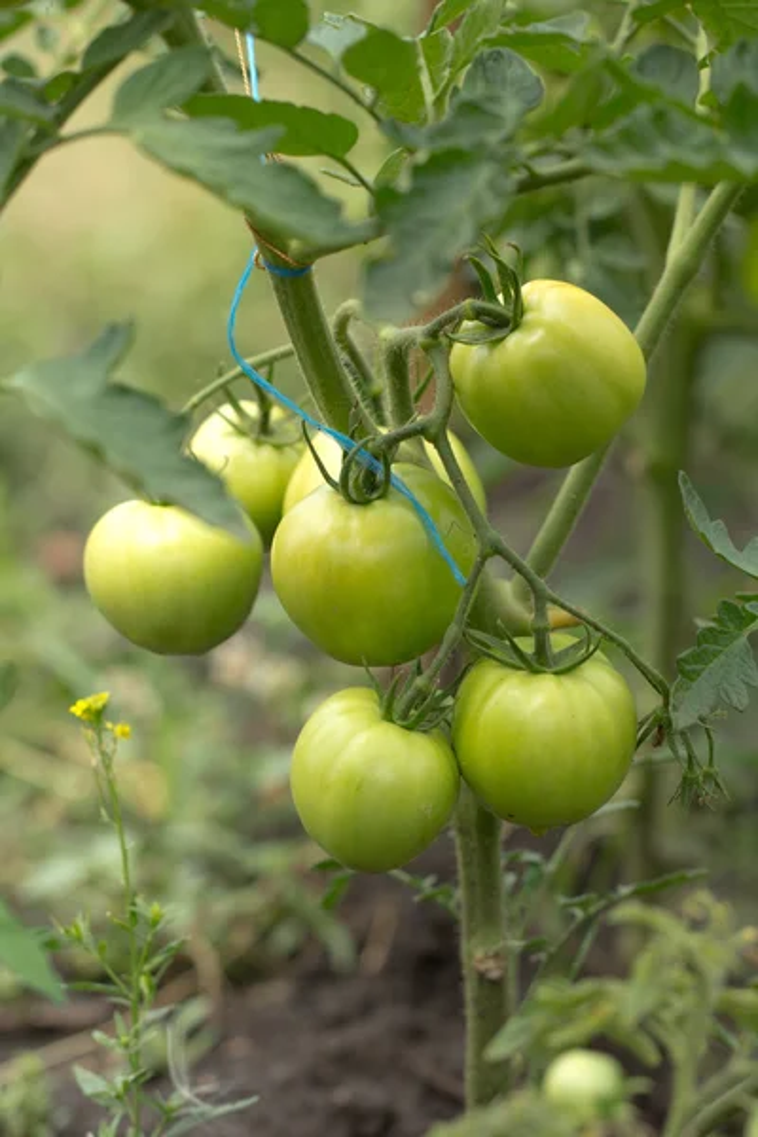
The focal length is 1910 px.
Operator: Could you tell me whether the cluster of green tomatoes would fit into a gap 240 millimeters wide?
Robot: Yep
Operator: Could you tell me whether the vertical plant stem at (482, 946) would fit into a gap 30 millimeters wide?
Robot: Yep
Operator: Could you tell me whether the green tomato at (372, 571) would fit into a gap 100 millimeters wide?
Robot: Yep
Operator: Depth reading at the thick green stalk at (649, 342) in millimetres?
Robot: 731 millimeters
